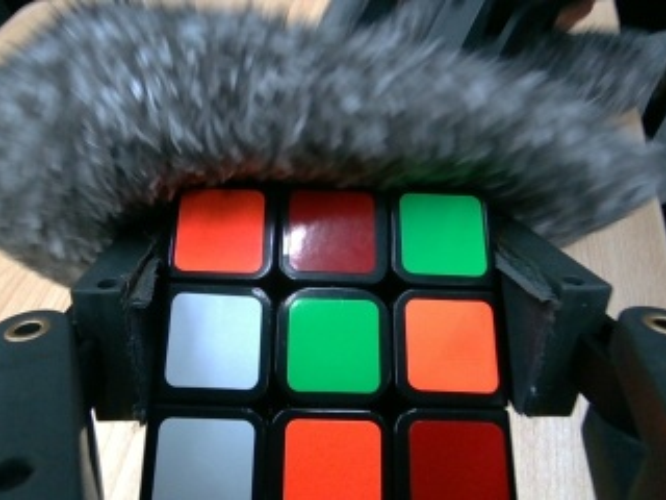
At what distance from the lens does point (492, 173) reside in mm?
87

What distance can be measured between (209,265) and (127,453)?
0.152 m

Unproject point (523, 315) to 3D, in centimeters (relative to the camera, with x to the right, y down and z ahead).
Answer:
(3.1, 1.1, 7.8)

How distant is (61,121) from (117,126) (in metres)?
0.010

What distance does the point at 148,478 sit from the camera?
0.070 metres

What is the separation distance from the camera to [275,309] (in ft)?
0.265

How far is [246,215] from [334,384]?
0.034 metres

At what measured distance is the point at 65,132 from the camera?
0.248 feet

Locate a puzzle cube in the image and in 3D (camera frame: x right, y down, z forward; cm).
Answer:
(327, 338), at (-0.1, 1.5, 7.9)

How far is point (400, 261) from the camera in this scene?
0.275 feet

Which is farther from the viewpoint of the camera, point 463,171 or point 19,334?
point 463,171

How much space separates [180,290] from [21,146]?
0.129 ft

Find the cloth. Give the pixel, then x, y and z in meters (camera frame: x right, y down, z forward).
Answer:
(265, 115), at (-0.011, -0.022, 0.074)

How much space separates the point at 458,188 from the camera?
0.086 m

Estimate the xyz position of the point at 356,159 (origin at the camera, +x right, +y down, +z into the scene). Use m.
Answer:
(0.004, -0.016, 0.083)

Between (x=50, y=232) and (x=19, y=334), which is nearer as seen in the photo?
(x=19, y=334)

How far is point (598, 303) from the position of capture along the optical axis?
7.3 cm

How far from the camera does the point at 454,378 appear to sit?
3.12 inches
